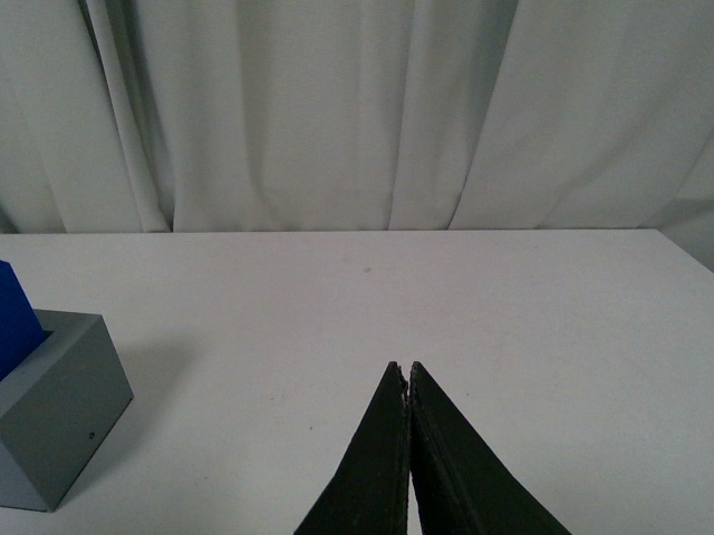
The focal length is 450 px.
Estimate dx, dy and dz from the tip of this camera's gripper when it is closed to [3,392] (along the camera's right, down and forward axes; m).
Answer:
(-0.195, 0.041, 0.132)

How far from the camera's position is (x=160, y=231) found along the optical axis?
22.20 inches

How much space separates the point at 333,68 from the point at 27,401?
14.69 inches

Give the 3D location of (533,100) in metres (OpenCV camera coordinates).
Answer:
(0.177, -0.173, 0.442)

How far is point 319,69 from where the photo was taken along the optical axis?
441mm

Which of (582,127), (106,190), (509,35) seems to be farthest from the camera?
(106,190)

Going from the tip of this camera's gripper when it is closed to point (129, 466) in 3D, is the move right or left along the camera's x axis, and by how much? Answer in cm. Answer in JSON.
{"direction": "left", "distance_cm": 15.6}

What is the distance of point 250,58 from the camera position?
1.424 feet

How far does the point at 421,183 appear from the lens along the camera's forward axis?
512mm

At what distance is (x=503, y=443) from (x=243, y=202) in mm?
386

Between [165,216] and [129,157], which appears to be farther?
[165,216]

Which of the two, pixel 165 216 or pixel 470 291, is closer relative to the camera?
pixel 470 291

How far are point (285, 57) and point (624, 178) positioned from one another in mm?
404

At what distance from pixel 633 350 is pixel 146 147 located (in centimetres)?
52.8

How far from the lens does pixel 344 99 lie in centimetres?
45.7

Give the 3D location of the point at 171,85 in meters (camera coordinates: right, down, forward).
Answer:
(-0.187, -0.188, 0.442)

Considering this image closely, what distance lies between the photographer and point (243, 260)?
50.5 cm

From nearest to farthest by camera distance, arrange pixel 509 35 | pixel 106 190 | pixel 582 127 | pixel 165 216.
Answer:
pixel 509 35, pixel 582 127, pixel 106 190, pixel 165 216

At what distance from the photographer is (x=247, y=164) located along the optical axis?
1.637ft

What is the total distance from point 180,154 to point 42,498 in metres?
0.35

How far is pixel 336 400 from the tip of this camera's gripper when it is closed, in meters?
0.24

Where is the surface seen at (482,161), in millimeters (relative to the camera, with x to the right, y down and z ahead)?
(137, -123, 485)

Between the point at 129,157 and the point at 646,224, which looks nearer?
the point at 129,157

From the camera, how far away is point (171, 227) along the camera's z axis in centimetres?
57.1

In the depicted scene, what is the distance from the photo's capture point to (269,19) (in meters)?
0.41

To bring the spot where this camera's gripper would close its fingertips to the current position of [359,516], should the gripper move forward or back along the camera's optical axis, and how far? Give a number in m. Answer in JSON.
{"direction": "back", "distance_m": 0.042}

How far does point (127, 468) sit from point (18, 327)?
11.1 cm
